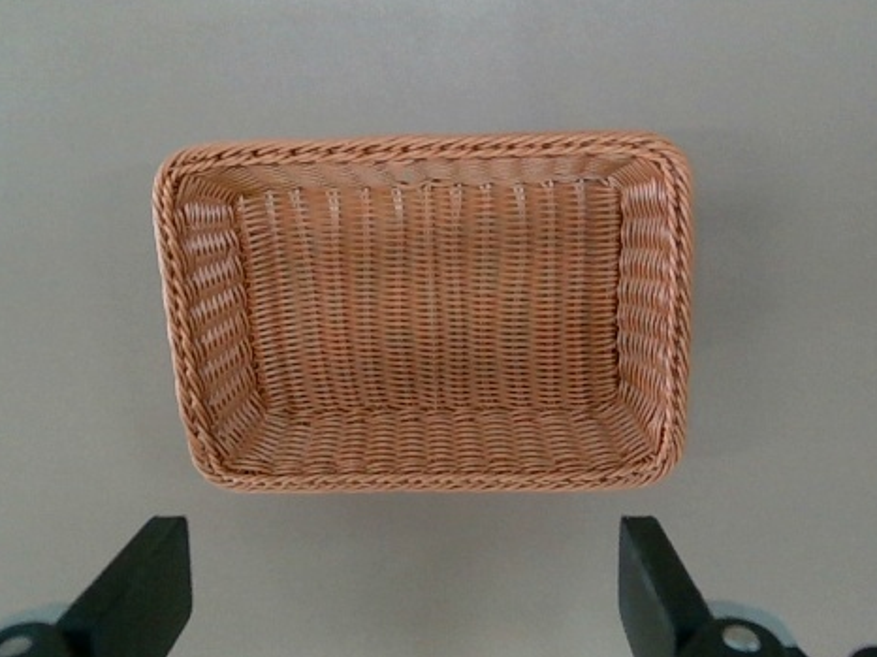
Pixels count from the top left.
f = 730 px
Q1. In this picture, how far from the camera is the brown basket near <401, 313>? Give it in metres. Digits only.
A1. 0.534

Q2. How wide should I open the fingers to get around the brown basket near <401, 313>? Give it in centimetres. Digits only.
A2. 23.8

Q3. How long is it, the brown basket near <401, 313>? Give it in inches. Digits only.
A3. 13.4

